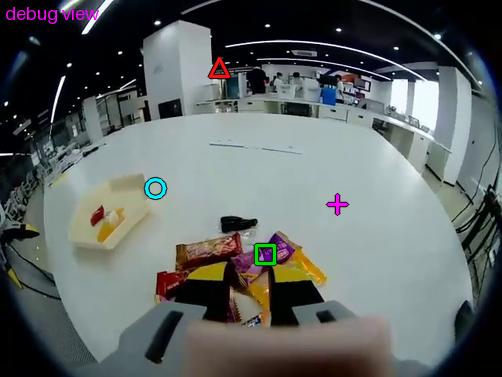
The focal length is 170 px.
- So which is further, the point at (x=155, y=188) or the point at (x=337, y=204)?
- The point at (x=155, y=188)
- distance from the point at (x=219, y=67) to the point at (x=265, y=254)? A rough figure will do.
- 733 cm
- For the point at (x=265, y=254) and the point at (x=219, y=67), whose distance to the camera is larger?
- The point at (x=219, y=67)
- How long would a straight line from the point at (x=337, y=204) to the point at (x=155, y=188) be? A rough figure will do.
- 36 cm
